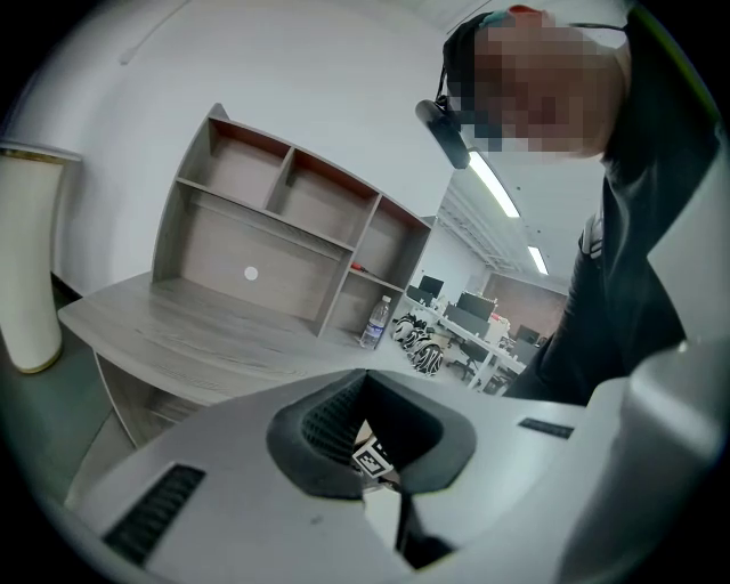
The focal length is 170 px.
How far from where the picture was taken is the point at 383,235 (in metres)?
0.701

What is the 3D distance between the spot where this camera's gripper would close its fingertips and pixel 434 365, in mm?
2382

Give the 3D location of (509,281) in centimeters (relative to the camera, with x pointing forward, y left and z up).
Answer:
(398.2, -400.6, 21.5)

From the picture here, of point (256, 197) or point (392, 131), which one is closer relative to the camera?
point (256, 197)

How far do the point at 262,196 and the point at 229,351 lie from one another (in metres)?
0.500

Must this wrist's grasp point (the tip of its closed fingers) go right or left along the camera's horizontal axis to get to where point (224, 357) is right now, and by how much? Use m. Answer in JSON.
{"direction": "left", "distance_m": 0.325}

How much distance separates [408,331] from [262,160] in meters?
2.916

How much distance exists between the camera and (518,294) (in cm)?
368.5

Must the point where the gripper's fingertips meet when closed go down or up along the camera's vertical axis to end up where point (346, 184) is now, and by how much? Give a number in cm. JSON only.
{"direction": "up", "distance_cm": 42.6}

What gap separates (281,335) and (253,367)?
0.573ft

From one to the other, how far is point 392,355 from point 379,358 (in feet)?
6.067

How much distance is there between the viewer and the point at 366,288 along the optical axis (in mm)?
750

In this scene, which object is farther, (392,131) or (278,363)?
(392,131)

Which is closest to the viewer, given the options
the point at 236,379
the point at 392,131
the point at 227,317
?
the point at 236,379

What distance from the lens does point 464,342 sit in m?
2.591

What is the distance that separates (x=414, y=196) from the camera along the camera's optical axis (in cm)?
70.7

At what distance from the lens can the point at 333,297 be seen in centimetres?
58.0

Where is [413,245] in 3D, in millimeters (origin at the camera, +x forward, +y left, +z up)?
(699, -202, 182)

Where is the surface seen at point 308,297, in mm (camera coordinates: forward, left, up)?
(674, 230, -33)

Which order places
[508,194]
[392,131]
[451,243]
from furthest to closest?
[451,243], [508,194], [392,131]

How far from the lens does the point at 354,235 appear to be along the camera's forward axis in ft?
2.000

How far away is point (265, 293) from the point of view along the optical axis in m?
0.607

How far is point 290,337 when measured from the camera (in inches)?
20.39

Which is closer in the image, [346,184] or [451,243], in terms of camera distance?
[346,184]

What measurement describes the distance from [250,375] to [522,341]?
246.6cm

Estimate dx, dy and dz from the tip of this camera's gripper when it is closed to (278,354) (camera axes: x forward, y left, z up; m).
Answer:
(0.307, 0.240, -0.122)

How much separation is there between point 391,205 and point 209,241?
2.201 feet
